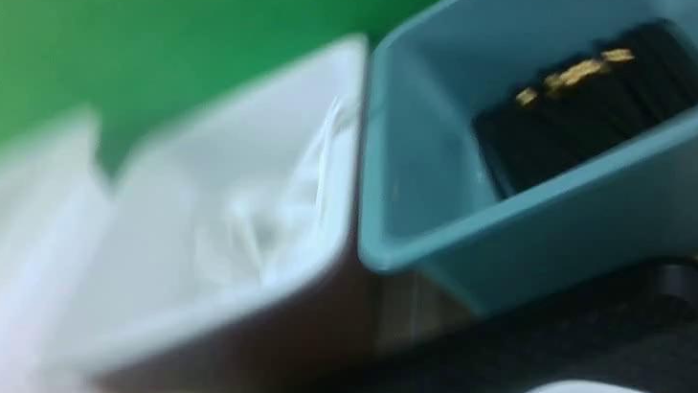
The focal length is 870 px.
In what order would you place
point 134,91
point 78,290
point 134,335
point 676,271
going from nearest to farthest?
point 676,271, point 134,335, point 78,290, point 134,91

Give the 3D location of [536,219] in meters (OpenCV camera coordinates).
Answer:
(0.092, 0.011, 0.420)

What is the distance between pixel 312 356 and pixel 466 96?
0.841 feet

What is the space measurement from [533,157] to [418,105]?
90 mm

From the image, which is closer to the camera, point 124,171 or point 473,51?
point 473,51

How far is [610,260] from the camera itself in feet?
1.48

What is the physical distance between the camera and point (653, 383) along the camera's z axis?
40.2cm

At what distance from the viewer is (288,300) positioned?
1.550 feet

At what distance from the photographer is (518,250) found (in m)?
0.44

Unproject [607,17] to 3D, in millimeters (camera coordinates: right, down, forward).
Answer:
(189, -131, 639)

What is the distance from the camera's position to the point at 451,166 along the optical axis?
0.60m

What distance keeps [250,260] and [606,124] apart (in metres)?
0.28

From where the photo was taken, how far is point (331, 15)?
691mm

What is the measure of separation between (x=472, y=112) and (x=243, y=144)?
192 mm

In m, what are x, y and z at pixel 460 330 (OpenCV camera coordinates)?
(0.063, 0.076, 0.487)

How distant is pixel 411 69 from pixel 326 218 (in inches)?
7.38

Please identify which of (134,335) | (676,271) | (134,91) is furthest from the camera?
(134,91)

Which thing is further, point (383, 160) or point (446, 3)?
point (446, 3)

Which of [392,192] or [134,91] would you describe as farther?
[134,91]

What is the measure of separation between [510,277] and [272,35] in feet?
1.10

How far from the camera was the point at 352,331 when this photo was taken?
51.8cm

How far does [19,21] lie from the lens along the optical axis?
718 mm

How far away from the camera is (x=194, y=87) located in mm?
741
